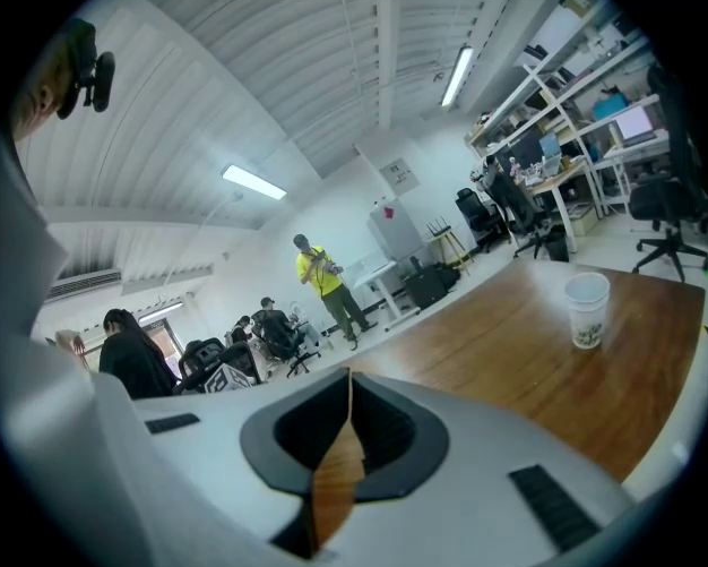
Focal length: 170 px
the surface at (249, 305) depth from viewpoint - 142.5 in
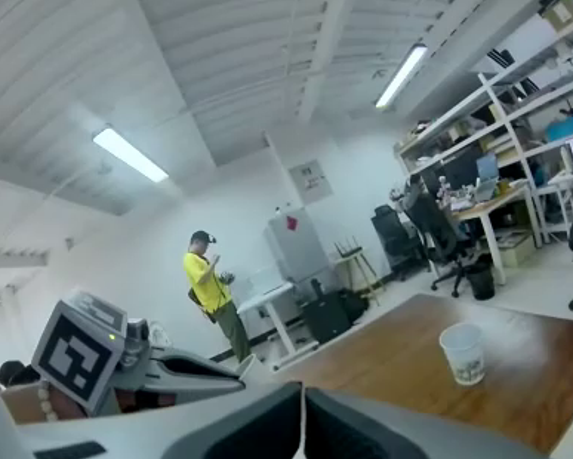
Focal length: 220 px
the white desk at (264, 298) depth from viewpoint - 83.0 in
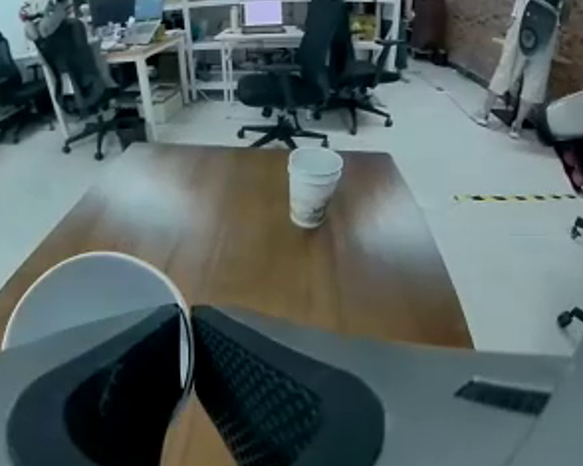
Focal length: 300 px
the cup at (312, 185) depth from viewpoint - 16.7 in
